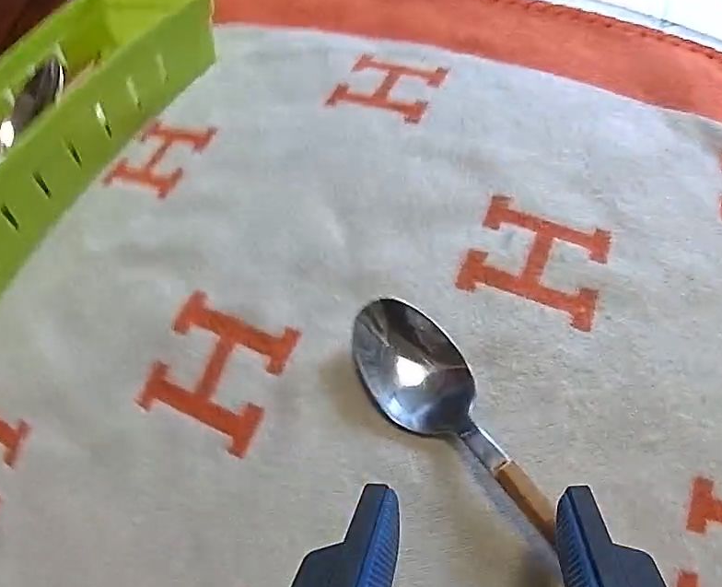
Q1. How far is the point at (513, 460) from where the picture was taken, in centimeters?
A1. 14.9 centimeters

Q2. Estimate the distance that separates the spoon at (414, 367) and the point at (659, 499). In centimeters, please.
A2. 8.1 centimeters

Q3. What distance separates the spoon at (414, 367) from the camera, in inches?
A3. 6.4 inches

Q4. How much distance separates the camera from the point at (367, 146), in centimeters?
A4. 23.0 centimeters

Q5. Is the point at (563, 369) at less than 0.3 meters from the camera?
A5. Yes

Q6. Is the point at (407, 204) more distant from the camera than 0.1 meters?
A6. Yes

